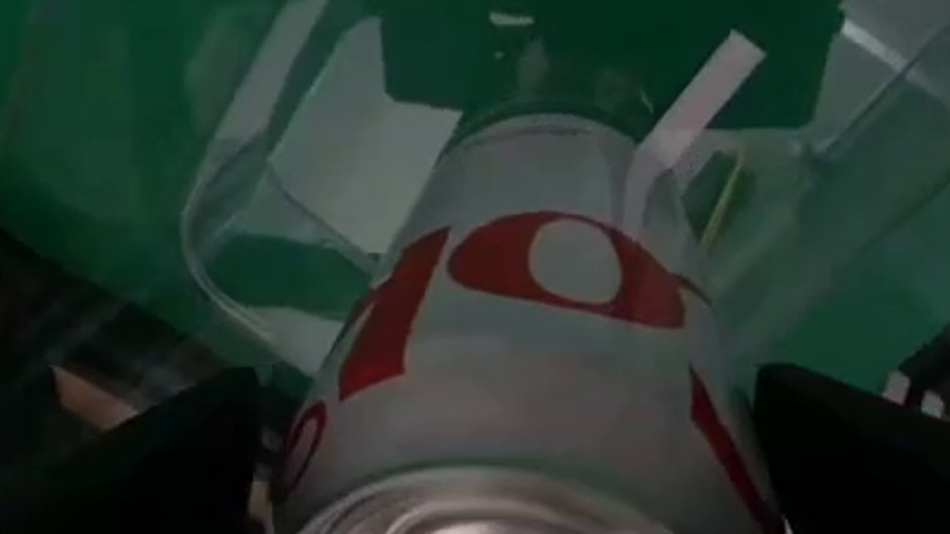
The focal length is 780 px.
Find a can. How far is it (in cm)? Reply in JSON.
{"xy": [516, 437], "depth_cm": 7.7}
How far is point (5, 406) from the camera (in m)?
0.23
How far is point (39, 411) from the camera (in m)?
0.23
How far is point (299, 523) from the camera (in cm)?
8.0
